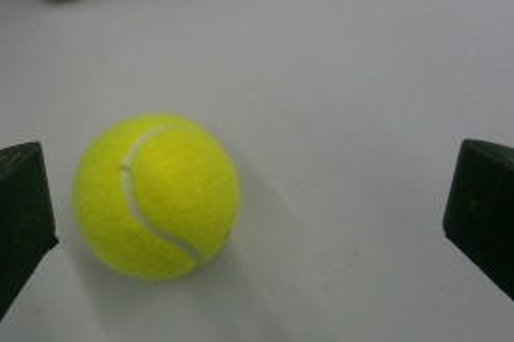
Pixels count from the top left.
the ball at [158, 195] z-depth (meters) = 0.136
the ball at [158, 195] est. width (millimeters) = 61
